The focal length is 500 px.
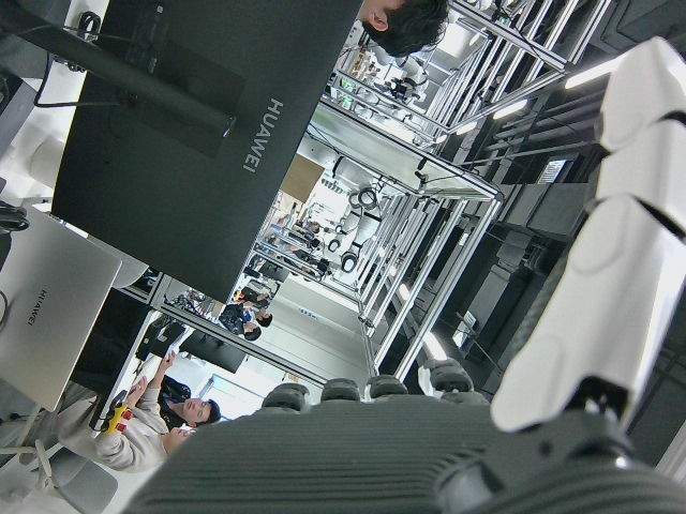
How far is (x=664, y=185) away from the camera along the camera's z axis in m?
0.112

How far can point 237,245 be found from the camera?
750 millimetres

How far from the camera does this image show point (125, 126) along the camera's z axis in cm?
72.0

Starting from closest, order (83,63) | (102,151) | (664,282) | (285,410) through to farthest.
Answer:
(664,282) < (285,410) < (83,63) < (102,151)

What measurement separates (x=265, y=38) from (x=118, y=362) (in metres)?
2.057

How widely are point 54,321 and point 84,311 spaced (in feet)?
0.224

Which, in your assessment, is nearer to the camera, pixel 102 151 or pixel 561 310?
pixel 561 310

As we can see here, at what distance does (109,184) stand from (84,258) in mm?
185

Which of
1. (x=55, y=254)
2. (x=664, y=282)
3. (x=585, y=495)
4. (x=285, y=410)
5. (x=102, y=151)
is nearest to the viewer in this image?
(x=585, y=495)

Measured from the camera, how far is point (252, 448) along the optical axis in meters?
0.105

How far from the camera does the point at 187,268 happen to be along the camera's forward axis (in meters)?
0.771

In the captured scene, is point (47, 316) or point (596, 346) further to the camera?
point (47, 316)

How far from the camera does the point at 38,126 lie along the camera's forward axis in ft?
2.754

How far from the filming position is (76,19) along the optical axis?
2.606 feet

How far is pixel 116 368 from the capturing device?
2.316m

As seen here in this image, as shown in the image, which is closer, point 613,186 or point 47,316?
point 613,186

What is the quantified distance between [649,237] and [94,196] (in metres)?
0.800

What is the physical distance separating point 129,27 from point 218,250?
1.093 ft

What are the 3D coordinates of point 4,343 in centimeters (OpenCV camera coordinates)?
(-62.8, 15.3, 91.4)

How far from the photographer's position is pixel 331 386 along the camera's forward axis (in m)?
0.157

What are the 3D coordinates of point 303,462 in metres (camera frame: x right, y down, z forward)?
(-0.008, 0.041, 0.101)

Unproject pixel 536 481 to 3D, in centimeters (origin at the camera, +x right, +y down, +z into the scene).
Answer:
(3.4, 3.9, 8.8)

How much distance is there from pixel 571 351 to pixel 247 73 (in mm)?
662
